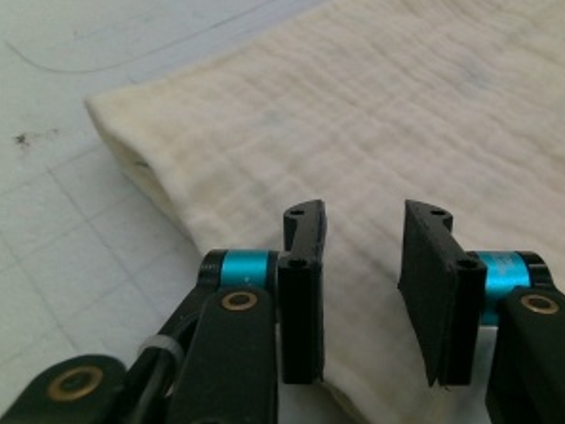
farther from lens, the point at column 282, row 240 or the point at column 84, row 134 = The point at column 84, row 134.
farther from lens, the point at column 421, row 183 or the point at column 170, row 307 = The point at column 421, row 183.
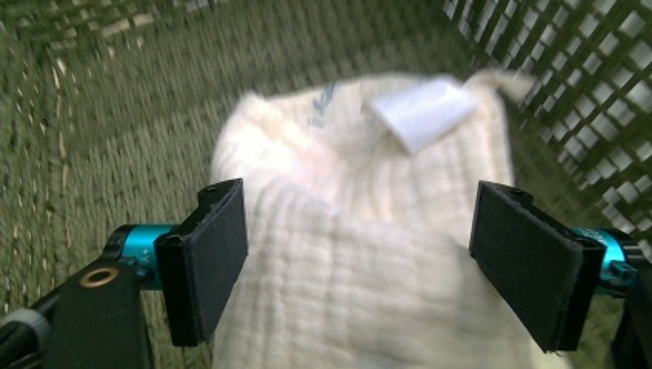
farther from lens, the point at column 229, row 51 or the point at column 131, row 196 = The point at column 229, row 51.
